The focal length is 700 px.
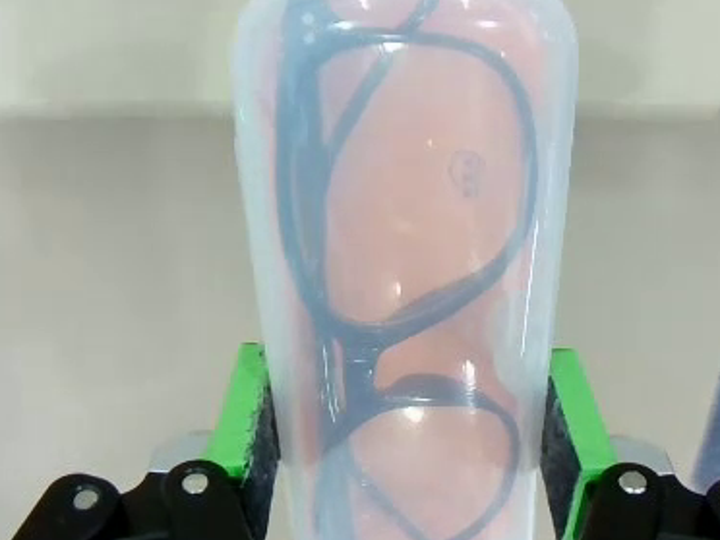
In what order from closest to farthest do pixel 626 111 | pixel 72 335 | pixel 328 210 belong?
pixel 328 210 → pixel 626 111 → pixel 72 335

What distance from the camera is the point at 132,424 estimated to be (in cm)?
38.6

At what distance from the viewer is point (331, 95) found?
4.42 inches

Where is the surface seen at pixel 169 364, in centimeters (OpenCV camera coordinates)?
(-10.3, 5.2, 36.7)

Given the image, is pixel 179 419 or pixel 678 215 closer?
pixel 678 215

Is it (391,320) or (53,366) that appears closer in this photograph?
(391,320)

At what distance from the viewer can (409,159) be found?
11.4 cm

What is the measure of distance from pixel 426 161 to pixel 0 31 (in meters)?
0.205

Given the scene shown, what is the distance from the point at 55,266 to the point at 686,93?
0.316 metres

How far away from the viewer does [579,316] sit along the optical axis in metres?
0.359

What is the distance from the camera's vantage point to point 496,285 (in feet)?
0.397

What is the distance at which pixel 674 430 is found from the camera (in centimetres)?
39.8

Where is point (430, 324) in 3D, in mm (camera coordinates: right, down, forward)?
(12, 10, 123)

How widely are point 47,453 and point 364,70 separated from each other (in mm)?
377

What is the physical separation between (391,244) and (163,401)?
29.5 cm

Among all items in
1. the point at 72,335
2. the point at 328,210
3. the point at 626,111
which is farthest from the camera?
the point at 72,335

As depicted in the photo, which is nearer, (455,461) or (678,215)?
(455,461)

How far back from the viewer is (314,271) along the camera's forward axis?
12.3 cm

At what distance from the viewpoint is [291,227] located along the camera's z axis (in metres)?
0.121

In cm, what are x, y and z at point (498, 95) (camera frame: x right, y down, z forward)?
(2.3, -2.9, 11.1)

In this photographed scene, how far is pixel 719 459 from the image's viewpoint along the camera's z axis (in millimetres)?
1509

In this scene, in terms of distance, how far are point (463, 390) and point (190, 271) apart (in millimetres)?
240
